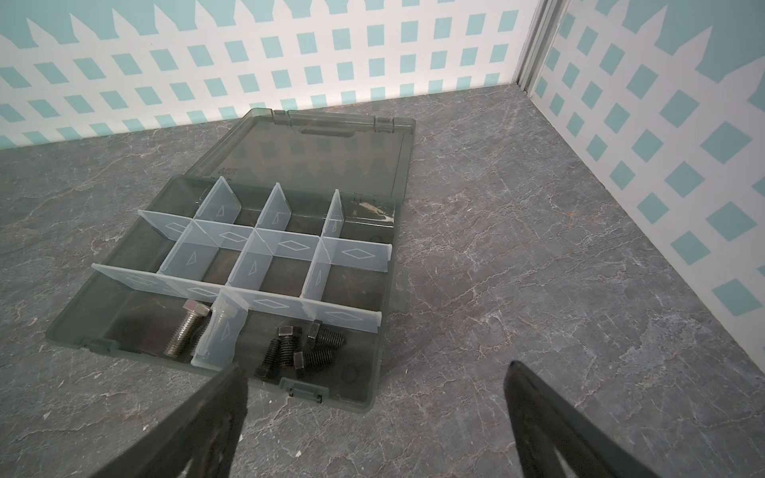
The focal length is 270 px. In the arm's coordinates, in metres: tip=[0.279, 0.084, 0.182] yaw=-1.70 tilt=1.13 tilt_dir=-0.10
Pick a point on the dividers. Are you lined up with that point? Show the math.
Dividers: pixel (356, 252)
Where the gripper would land, going straight down: (386, 423)
Offset right in the image ≈ -0.027 m
Offset up in the image ≈ 0.137 m
Image right, in the arm's axes = (cos(yaw), sin(yaw)) = (cos(-1.70), sin(-1.70)) = (-0.129, -0.992)
Image up, in the arm's axes = (-sin(yaw), cos(yaw)) = (0.992, -0.129)
Move = offset right × image right + offset up × image up = -0.027 × (-0.129, -0.992) + 0.137 × (0.992, -0.129) = (0.139, 0.009) m
New position = tip + move = (0.279, 0.084) + (0.139, 0.009) = (0.418, 0.093) m
Distance to move = √(0.139² + 0.009²) = 0.139 m
Lined up (within 0.02 m)? 0.139 ≥ 0.02, so no
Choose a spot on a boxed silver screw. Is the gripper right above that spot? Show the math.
Boxed silver screw: pixel (184, 331)
Where the gripper would land, going straight down: (386, 423)
Offset right in the image ≈ -0.197 m
Offset up in the image ≈ 0.071 m
Image right, in the arm's axes = (cos(yaw), sin(yaw)) = (cos(-1.70), sin(-1.70)) = (-0.129, -0.992)
Image up, in the arm's axes = (-sin(yaw), cos(yaw)) = (0.992, -0.129)
Move = offset right × image right + offset up × image up = -0.197 × (-0.129, -0.992) + 0.071 × (0.992, -0.129) = (0.096, 0.186) m
New position = tip + move = (0.279, 0.084) + (0.096, 0.186) = (0.375, 0.270) m
Distance to move = √(0.096² + 0.186²) = 0.209 m
Lined up (within 0.02 m)? 0.209 ≥ 0.02, so no
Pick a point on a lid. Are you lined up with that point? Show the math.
Lid: pixel (315, 157)
Where the gripper would land, going straight down: (386, 423)
Offset right in the image ≈ -0.102 m
Offset up in the image ≈ 0.327 m
Image right, in the arm's axes = (cos(yaw), sin(yaw)) = (cos(-1.70), sin(-1.70)) = (-0.129, -0.992)
Image up, in the arm's axes = (-sin(yaw), cos(yaw)) = (0.992, -0.129)
Move = offset right × image right + offset up × image up = -0.102 × (-0.129, -0.992) + 0.327 × (0.992, -0.129) = (0.338, 0.059) m
New position = tip + move = (0.279, 0.084) + (0.338, 0.059) = (0.617, 0.143) m
Distance to move = √(0.338² + 0.059²) = 0.343 m
Lined up (within 0.02 m)? 0.343 ≥ 0.02, so no
